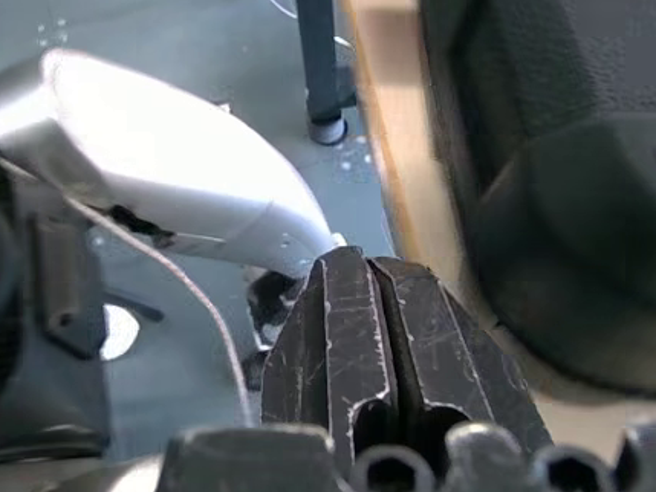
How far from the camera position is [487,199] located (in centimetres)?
12.2

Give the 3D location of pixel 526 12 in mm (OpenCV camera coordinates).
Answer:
(40, -47, 122)

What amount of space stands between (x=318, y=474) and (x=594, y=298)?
0.215 ft

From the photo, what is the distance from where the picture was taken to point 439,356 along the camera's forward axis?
69mm

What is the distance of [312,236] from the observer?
0.50 meters

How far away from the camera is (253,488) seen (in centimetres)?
4.6

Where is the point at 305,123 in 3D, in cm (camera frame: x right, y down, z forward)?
(-4.3, -23.7, 118.0)

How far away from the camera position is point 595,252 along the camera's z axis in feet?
0.31

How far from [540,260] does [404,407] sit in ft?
0.16

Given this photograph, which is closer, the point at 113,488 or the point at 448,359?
the point at 448,359

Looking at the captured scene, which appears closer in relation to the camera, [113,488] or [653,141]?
[653,141]

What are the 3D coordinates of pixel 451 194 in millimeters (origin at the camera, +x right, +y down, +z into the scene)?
(33, -14, 162)

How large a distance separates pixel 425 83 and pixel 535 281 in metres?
0.10

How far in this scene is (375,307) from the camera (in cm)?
7.6

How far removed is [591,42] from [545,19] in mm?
10

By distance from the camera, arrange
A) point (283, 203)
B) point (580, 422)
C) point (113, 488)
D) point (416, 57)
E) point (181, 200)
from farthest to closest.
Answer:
point (283, 203) → point (181, 200) → point (113, 488) → point (416, 57) → point (580, 422)

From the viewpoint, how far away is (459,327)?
0.254 feet

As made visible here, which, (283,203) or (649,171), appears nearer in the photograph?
(649,171)

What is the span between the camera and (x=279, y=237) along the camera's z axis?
459 millimetres

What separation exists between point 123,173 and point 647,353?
11.31 inches

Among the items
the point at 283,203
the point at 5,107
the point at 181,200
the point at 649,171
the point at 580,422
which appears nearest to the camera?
the point at 649,171

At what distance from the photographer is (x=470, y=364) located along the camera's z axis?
0.07 m

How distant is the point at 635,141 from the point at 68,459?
24.5 cm
